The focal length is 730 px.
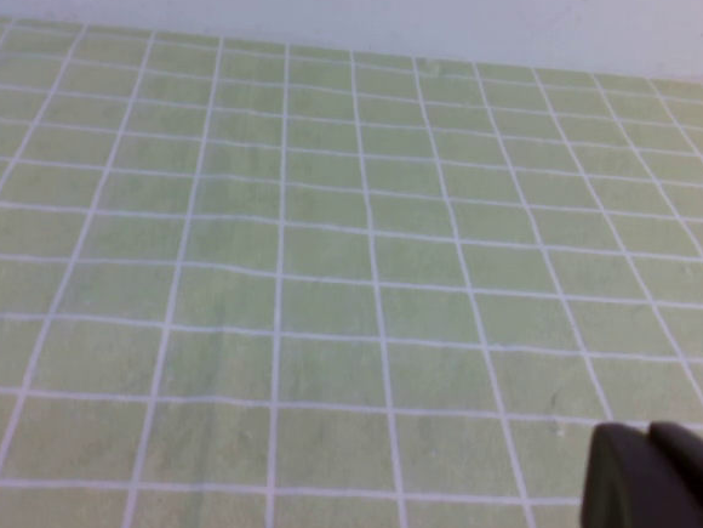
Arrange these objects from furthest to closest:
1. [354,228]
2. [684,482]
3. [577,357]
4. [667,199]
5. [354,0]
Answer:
1. [354,0]
2. [667,199]
3. [354,228]
4. [577,357]
5. [684,482]

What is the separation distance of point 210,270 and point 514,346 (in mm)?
149

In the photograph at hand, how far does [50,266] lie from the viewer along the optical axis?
1.115ft

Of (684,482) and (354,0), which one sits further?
(354,0)

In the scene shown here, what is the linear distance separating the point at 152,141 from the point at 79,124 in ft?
0.146

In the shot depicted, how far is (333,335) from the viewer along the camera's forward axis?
332mm

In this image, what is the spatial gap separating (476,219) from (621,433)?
1.040 feet

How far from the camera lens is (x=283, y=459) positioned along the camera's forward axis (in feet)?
0.910

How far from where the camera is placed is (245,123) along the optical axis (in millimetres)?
464

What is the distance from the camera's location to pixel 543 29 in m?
0.573

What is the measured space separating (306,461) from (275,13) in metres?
0.376

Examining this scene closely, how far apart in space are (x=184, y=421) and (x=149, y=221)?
129mm

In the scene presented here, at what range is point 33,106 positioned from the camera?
443 mm

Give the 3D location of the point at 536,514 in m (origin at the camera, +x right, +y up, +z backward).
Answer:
(0.069, -0.094, -0.276)

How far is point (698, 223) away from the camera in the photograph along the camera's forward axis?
1.474 feet

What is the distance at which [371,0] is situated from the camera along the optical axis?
0.546 metres

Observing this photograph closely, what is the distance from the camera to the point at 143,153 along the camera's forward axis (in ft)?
1.386

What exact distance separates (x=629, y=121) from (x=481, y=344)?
28.3 centimetres

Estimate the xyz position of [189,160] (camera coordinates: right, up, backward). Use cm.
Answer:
(-9.3, 5.9, -42.3)

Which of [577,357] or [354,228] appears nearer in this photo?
[577,357]

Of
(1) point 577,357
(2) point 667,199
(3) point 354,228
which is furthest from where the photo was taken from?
(2) point 667,199

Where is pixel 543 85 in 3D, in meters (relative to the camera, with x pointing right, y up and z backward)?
(0.147, 0.136, -0.569)

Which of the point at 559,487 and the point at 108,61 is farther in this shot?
the point at 108,61
